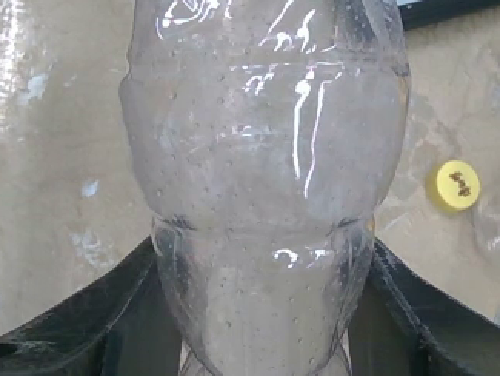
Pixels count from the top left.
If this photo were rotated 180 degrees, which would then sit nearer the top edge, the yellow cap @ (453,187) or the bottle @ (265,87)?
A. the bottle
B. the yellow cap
B
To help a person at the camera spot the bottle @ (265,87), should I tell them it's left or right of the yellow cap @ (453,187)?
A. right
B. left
B
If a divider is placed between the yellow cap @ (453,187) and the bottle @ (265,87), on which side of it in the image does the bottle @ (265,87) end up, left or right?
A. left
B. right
A
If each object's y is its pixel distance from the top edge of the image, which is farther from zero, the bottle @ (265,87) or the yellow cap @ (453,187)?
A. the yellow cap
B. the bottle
A
